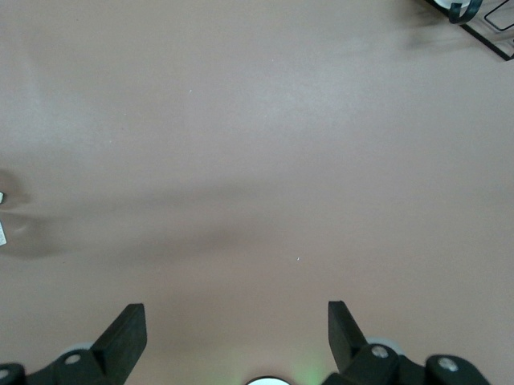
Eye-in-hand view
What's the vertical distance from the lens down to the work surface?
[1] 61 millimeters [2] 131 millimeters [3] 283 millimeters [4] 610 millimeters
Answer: [4]
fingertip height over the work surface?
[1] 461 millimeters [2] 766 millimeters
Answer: [1]
